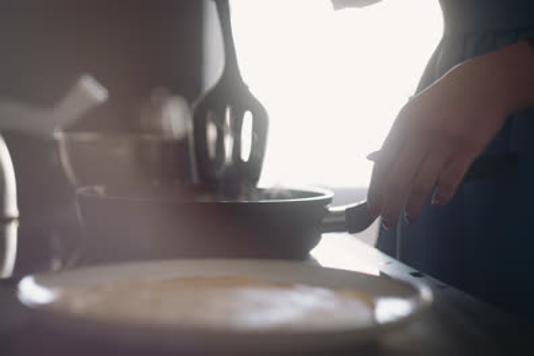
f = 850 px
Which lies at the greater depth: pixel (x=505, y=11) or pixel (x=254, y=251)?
Pixel (x=505, y=11)
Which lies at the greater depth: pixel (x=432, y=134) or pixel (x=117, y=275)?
Pixel (x=432, y=134)
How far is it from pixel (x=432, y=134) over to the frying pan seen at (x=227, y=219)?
Roughly 10 inches
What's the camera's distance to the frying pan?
Roughly 31 inches
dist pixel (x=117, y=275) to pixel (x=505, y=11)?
Roughly 24 inches
